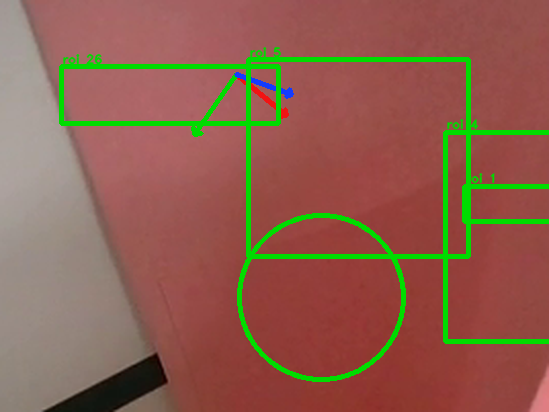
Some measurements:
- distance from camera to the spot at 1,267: 10.1 centimetres
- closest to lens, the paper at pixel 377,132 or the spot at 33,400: the spot at 33,400
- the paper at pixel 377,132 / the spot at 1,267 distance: 5.5 centimetres
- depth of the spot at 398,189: 12.1 centimetres
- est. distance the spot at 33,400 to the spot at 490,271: 6.7 centimetres
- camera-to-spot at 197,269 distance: 10.9 centimetres
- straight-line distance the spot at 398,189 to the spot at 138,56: 4.0 centimetres
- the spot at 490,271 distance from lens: 12.2 centimetres
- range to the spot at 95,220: 10.6 centimetres
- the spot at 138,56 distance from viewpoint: 11.2 centimetres
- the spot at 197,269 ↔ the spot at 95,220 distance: 1.4 centimetres
